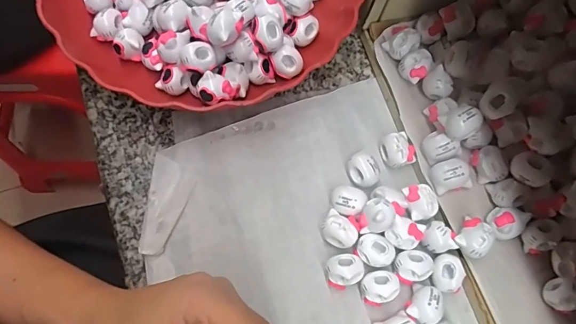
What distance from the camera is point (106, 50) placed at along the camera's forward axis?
0.33 metres

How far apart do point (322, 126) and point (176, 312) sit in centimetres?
18.2

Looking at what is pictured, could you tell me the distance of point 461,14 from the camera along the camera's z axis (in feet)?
1.02

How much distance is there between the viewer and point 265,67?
1.042 ft

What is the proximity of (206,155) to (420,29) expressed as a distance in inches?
7.63

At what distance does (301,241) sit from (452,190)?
4.49 inches

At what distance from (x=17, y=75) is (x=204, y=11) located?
1.544ft

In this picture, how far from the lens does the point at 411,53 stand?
31.7 cm

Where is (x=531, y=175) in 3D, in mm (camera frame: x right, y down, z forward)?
(165, 9, 282)

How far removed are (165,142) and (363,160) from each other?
14.7 centimetres

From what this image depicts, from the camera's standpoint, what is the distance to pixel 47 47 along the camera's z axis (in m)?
0.62

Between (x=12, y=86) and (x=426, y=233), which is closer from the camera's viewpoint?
(x=426, y=233)

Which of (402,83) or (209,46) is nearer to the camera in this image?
(209,46)

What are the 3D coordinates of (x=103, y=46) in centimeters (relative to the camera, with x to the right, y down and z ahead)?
(-14.5, -9.1, 32.8)

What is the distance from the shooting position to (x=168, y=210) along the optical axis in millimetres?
289

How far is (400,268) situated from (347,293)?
4.0cm

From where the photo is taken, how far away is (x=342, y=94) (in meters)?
0.34

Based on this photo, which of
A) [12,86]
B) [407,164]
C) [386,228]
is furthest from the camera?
[12,86]

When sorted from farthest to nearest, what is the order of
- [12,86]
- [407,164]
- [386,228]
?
[12,86], [407,164], [386,228]

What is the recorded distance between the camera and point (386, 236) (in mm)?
289

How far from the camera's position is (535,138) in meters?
0.28

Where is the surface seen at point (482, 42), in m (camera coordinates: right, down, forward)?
(0.151, -0.093, 0.322)
